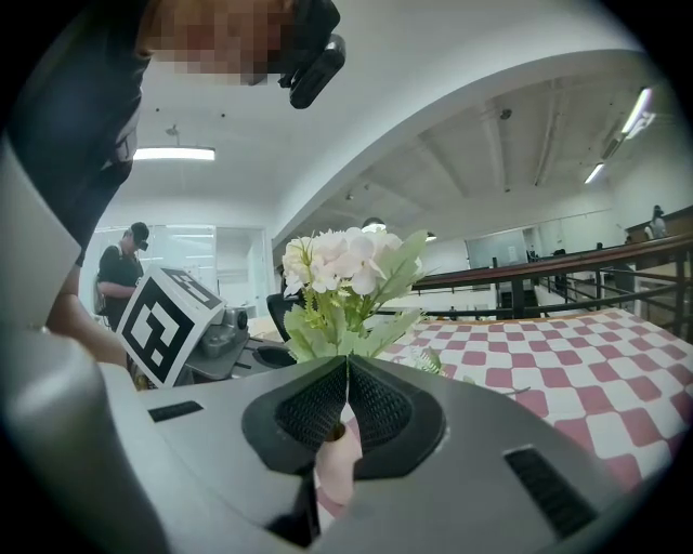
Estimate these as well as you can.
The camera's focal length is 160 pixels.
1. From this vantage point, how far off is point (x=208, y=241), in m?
Approximately 2.54 m.
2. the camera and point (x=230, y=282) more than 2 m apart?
Yes.
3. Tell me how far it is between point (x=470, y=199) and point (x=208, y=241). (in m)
Approximately 6.82 m.
